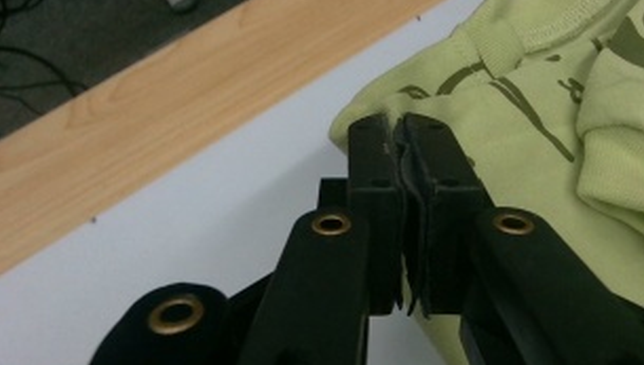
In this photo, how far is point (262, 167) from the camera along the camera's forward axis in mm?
229

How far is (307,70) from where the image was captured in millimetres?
274

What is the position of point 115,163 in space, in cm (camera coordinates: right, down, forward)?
(-11.6, -1.1, 27.0)

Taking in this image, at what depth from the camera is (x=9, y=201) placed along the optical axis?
0.272 m

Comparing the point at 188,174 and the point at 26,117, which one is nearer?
the point at 188,174

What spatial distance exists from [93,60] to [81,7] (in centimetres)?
21.6

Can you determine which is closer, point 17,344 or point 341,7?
point 17,344

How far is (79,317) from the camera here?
0.214m

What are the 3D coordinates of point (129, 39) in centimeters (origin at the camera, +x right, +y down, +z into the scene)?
(-50.5, -38.1, 125.3)

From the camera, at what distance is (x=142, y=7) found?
1299 millimetres

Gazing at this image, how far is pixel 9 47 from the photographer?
4.295 feet

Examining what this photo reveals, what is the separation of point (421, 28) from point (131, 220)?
0.180m

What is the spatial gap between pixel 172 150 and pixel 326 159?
3.79 inches

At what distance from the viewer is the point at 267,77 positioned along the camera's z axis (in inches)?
10.93

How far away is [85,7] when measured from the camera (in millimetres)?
1334

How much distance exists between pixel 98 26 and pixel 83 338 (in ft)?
4.240

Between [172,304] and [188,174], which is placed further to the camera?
[188,174]

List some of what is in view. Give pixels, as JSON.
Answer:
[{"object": "fabric", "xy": [505, 100]}]
